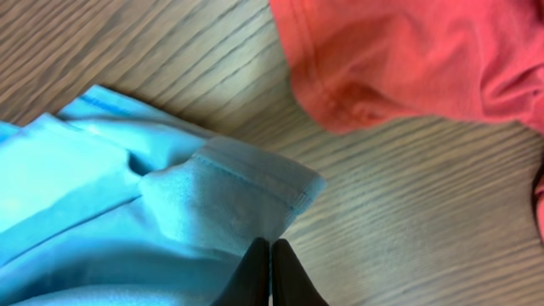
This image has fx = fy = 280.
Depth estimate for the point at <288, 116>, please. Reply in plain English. It's roughly 0.181 m from the lens.
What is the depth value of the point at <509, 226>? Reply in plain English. The camera is 0.204 m from the point at <509, 226>.
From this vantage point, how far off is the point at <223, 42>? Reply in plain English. 0.166 m, roughly.
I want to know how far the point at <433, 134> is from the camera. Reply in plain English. Close to 0.181 m.
